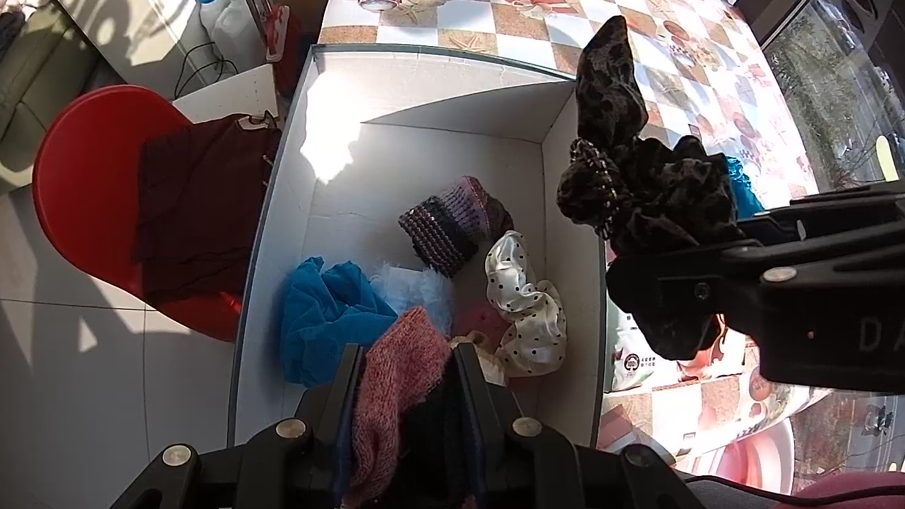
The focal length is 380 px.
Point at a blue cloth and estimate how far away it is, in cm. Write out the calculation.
Pixel: (331, 311)
Endpoints: (279, 353), (365, 278)
Size in pixels = sqrt((365 - 279)^2 + (353 - 278)^2) = 114 px
Actual size ≈ 7.3 cm
Depth = focal length * actual size / size in pixels = 380 * 7.3 / 114 = 24.3 cm
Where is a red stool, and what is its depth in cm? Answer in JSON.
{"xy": [85, 176], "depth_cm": 42.6}
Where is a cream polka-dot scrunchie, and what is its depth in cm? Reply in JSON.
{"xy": [532, 347], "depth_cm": 22.1}
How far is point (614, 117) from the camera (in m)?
0.10
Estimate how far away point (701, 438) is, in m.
0.26
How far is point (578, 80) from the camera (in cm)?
10.6
